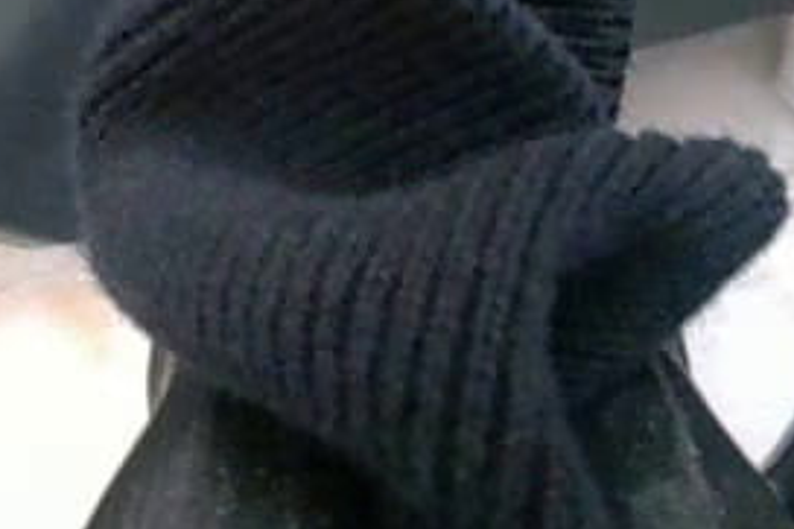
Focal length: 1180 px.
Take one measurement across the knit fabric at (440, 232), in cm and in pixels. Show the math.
Physical size ≈ 3.2 cm
Edges: (155, 336), (688, 143)
Size in the image = √((688 - 155)² + (336 - 143)²) = 567 px
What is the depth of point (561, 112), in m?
0.07
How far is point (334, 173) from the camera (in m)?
0.07
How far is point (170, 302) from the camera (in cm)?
6.7
